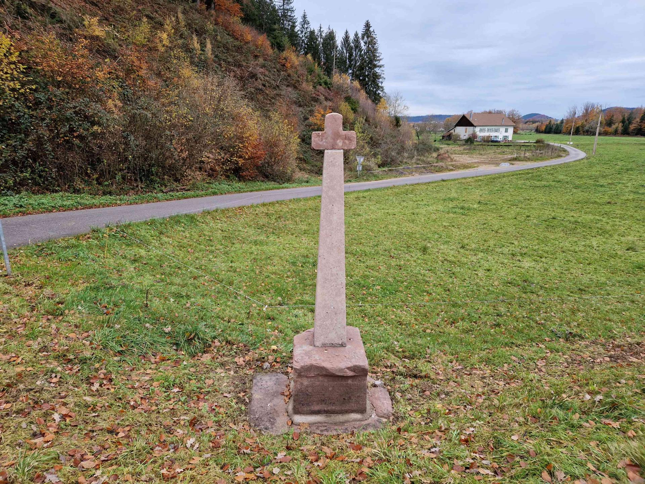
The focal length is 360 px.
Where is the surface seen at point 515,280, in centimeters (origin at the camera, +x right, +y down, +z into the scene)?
(533, 105, 987)

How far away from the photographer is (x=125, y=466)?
3.24 metres

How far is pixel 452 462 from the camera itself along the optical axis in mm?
3170

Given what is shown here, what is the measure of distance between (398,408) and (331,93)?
41837 mm

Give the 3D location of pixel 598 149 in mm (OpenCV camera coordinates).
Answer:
(37340, -12523, 48469)

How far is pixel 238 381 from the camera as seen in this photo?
16.7 feet

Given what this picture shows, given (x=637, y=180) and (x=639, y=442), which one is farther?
(x=637, y=180)

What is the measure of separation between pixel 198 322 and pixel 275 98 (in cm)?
3162

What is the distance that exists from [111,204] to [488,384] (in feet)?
44.0

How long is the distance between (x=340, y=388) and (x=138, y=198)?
13.3 metres

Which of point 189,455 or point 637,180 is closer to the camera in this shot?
point 189,455

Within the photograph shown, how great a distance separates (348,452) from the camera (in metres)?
3.60

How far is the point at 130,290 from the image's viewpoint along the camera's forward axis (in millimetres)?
6848

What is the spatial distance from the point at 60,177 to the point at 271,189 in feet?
33.3

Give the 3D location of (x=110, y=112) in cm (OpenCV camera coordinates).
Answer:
(-867, -529, 1464)

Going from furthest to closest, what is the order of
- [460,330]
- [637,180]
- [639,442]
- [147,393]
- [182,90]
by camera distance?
1. [637,180]
2. [182,90]
3. [460,330]
4. [147,393]
5. [639,442]

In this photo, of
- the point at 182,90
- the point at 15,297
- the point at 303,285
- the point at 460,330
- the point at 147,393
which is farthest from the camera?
the point at 182,90

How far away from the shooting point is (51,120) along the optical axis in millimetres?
13188

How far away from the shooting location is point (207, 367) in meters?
5.31

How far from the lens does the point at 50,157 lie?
1309 centimetres

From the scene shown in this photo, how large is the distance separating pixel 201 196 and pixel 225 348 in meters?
12.1

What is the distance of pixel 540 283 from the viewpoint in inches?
380

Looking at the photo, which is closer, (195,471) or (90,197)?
(195,471)
